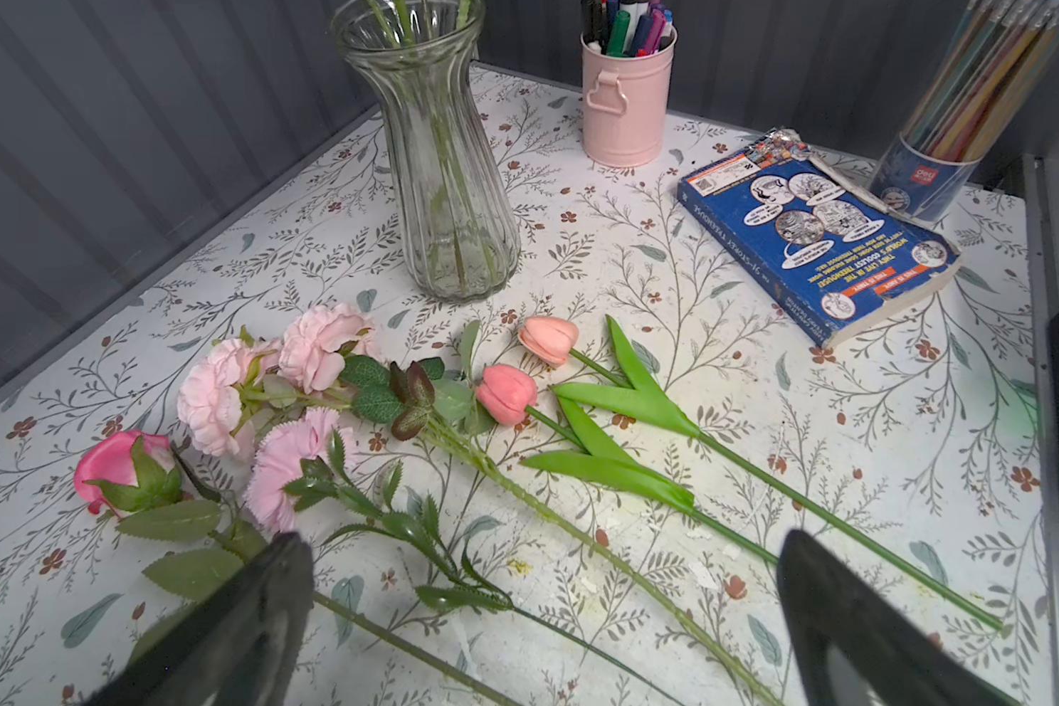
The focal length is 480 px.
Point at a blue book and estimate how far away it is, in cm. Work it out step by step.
Position in the image: (845, 260)
Opposite edges: (744, 147), (900, 310)
Span in pixels = √((900 − 744)² + (310 − 147)²) = 226 px
Actual span ≈ 19.7 cm
Distance = focal length × actual span ÷ span in pixels = 480 × 19.7 ÷ 226 = 41.8 cm
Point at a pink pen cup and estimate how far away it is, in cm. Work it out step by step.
Position in the image: (622, 82)
Opposite edges: (582, 98), (666, 97)
Span in pixels = √((666 − 582)² + (98 − 97)²) = 84 px
Actual span ≈ 8.5 cm
Distance = focal length × actual span ÷ span in pixels = 480 × 8.5 ÷ 84 = 48.6 cm
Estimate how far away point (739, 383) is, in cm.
35.8
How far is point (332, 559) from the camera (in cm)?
30.5
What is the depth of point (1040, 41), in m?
0.32
